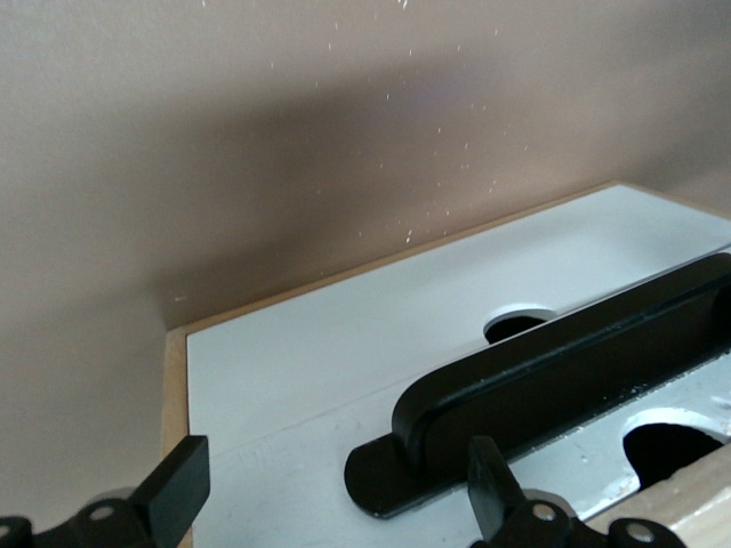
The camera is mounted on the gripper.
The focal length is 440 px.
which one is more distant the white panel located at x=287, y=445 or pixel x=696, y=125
Pixel x=696, y=125
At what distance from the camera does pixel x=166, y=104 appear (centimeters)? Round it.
About 22 cm
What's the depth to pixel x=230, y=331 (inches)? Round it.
About 11 in
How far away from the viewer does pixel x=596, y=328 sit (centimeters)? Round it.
About 17 cm
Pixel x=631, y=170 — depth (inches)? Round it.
About 14 in
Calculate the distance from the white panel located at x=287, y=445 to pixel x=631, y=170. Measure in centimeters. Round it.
About 34 cm
